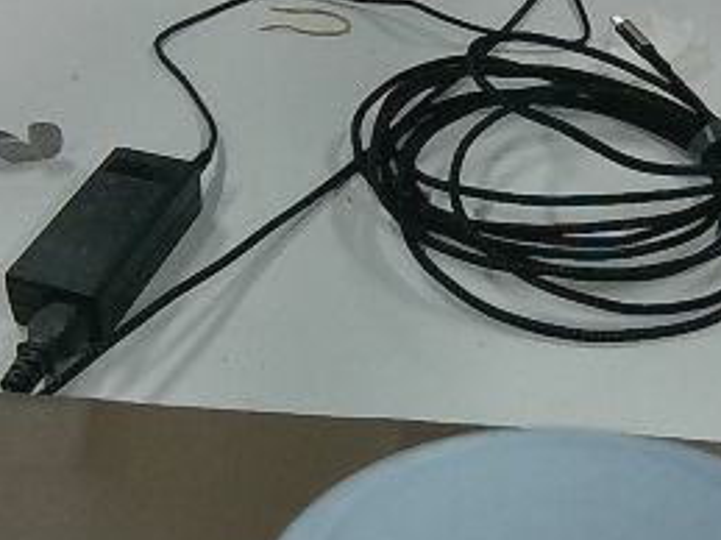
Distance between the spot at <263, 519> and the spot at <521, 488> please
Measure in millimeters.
Roughly 284 mm.
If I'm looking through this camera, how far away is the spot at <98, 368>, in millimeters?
Roughly 564 mm.
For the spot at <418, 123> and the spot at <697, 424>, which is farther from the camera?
The spot at <418, 123>.
